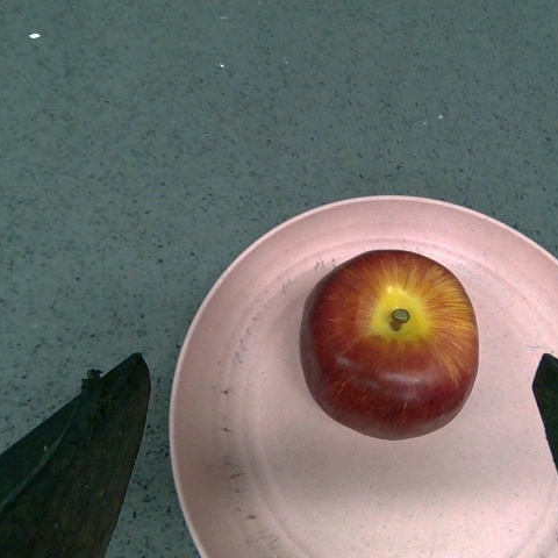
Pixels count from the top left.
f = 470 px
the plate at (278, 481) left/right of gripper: left
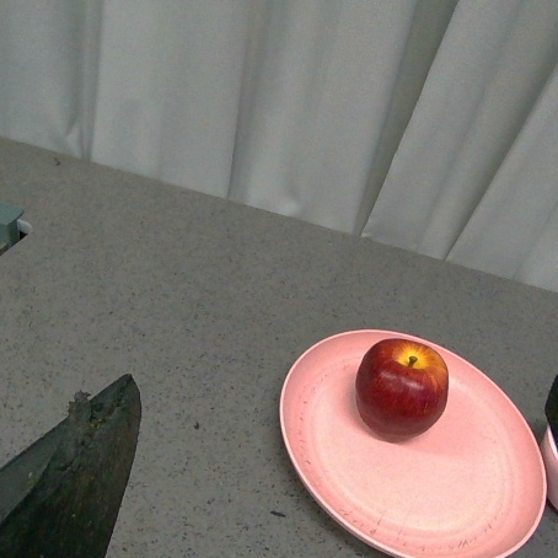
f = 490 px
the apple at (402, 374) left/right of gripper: right
